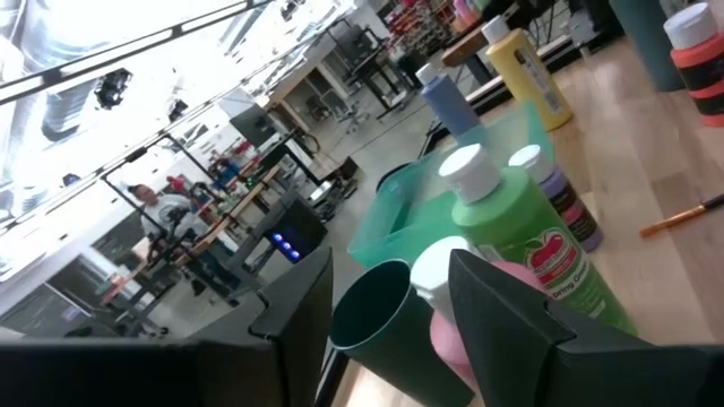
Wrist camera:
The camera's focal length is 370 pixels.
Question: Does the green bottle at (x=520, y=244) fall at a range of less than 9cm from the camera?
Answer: no

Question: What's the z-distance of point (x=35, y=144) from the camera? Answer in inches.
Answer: roughly 125in

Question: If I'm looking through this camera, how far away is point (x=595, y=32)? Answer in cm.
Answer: roughly 59cm

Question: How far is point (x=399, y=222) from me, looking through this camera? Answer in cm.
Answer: roughly 58cm

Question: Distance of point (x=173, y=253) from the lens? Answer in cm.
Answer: roughly 298cm

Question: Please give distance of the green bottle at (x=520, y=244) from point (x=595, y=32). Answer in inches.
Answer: roughly 23in

